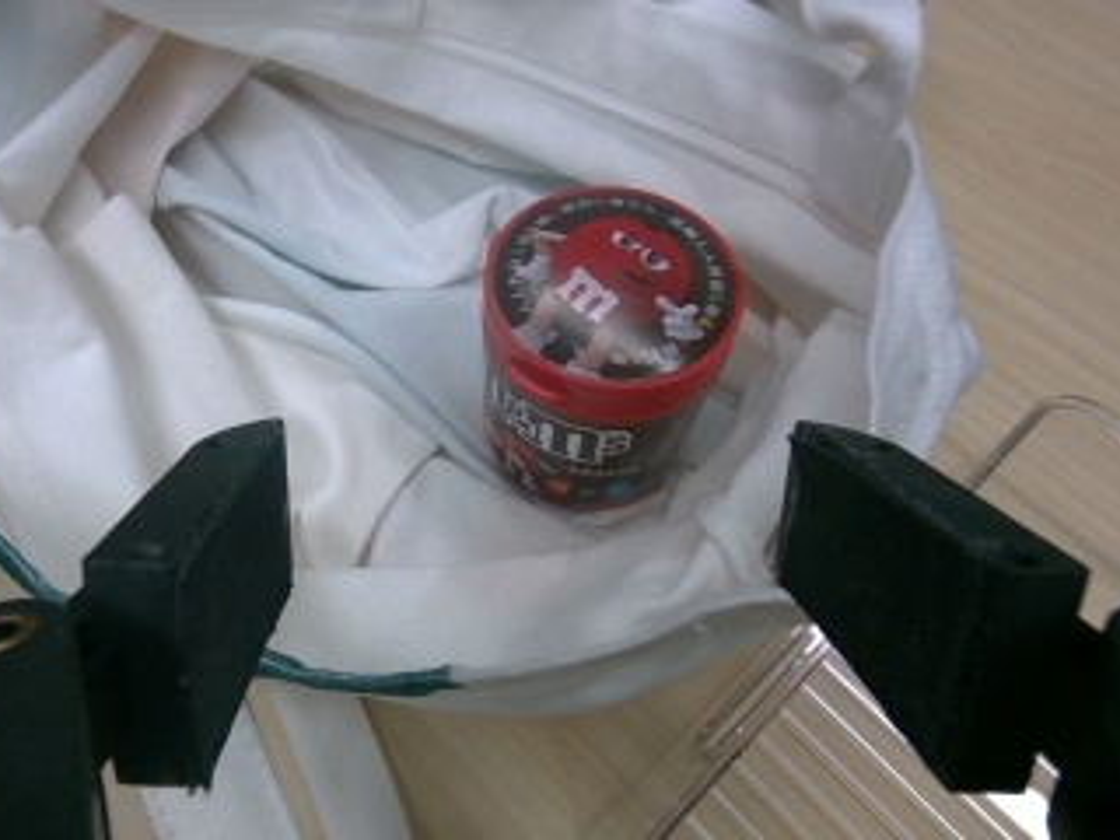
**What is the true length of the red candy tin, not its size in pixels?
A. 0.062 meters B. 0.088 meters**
B

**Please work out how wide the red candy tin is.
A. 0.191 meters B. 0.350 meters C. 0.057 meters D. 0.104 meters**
C

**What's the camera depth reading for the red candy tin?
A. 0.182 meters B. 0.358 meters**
A

